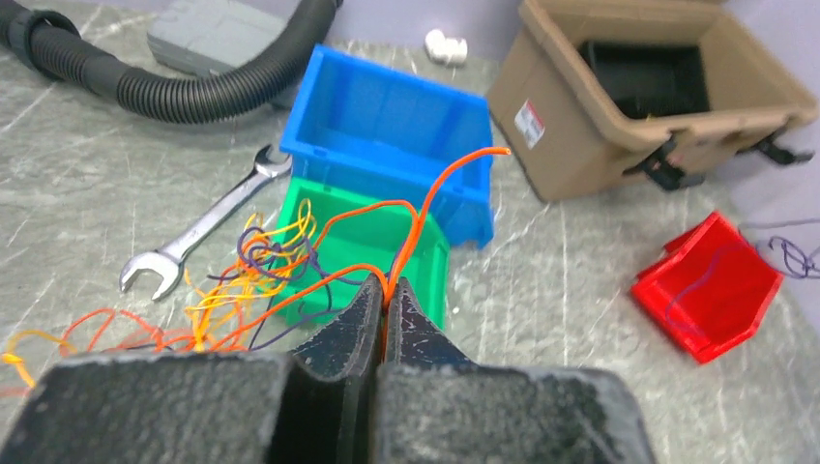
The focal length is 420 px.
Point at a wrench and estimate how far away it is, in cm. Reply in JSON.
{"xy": [163, 260], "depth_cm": 39.4}
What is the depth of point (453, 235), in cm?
48.1
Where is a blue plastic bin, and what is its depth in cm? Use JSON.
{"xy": [383, 125], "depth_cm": 52.6}
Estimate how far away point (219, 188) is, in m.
0.457
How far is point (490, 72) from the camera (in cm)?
71.2
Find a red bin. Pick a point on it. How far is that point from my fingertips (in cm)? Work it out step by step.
Where the fingertips would meet: at (391, 283), depth ≈ 14.9 cm
Red bin: at (707, 289), depth ≈ 60.0 cm
Forward = object depth - fingertip depth = 60.0 - 14.9 = 45.1 cm
Right of the fingertips ≈ 44.0 cm
Down from the fingertips ≈ 6.2 cm
Distance = √(forward² + right² + down²) = √(45.1² + 44.0² + 6.2²) = 63.3 cm
